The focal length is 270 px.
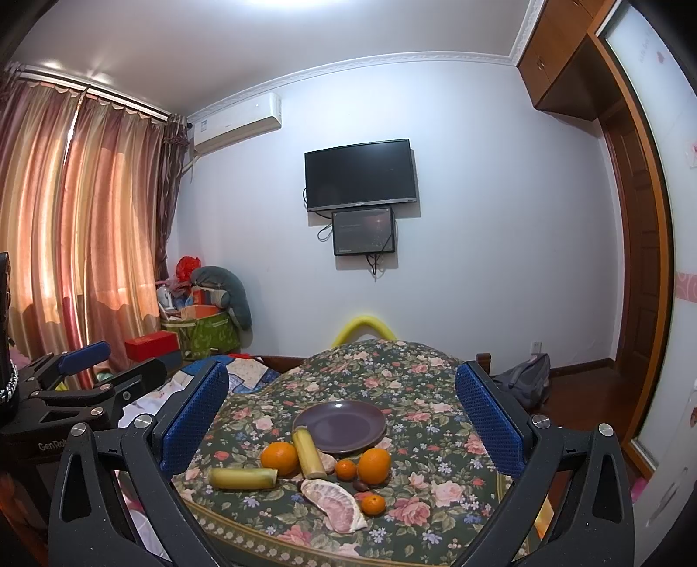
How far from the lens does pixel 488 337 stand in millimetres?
1647

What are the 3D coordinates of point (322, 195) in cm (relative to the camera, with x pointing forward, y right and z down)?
(172.6, -17.3, -58.3)

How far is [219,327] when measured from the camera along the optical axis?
1784mm

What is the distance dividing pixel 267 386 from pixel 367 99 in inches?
76.03

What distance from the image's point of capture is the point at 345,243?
172.0cm

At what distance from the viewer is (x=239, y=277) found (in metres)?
2.008

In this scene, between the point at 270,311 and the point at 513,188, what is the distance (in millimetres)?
1966

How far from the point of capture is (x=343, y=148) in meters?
1.664

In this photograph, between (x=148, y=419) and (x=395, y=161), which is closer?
(x=148, y=419)

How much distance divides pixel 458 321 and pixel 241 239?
170.0 centimetres

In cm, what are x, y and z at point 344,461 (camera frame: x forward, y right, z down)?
(37.5, -0.5, 29.1)

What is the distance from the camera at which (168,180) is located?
187.3cm

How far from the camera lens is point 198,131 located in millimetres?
1849

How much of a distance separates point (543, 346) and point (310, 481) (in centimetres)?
193.4

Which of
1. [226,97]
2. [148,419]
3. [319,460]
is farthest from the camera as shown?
[226,97]

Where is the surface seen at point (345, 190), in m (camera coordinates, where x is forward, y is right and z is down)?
(1.689, -0.019, -0.605)

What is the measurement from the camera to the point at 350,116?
1698 millimetres

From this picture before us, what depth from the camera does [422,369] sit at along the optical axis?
81.2 cm

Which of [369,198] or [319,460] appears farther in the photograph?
[369,198]

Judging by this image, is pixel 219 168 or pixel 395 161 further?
pixel 219 168

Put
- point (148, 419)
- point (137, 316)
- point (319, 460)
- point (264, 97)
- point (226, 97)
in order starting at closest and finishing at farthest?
point (148, 419) < point (319, 460) < point (137, 316) < point (264, 97) < point (226, 97)

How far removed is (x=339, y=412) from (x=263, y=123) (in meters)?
2.037

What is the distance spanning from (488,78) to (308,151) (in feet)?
5.056
